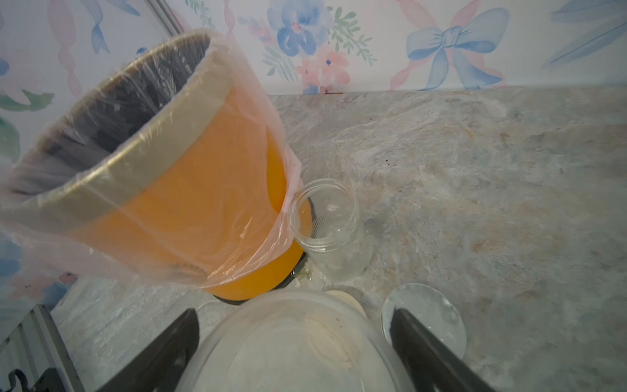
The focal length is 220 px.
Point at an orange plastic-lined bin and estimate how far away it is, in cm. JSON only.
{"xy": [159, 176], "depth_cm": 15.6}
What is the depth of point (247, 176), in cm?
20.8
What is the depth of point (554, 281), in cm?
23.3
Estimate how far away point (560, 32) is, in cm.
32.4
